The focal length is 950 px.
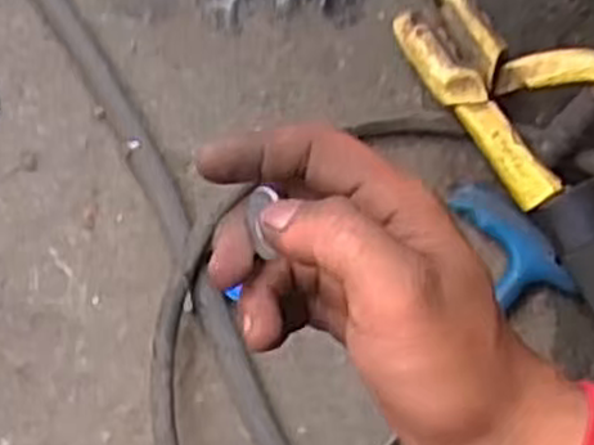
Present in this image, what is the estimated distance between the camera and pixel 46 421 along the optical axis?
1.703ft

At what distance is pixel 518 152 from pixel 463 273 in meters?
0.22

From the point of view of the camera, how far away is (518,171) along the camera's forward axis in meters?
0.51

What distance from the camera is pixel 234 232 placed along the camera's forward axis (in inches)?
12.89

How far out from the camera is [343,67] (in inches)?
21.65

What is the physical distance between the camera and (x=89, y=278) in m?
0.53

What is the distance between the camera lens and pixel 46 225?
0.53 m

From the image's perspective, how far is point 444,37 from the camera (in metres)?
0.52

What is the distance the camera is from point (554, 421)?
0.29 meters

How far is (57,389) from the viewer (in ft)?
1.71

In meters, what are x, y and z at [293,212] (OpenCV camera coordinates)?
(-0.001, -0.003, 0.299)

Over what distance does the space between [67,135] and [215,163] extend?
0.24 m

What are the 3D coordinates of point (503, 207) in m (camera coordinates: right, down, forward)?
(0.109, -0.007, 0.524)

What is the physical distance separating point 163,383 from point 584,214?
232 millimetres

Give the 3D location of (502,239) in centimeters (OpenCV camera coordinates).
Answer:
(10.9, 1.0, 52.8)
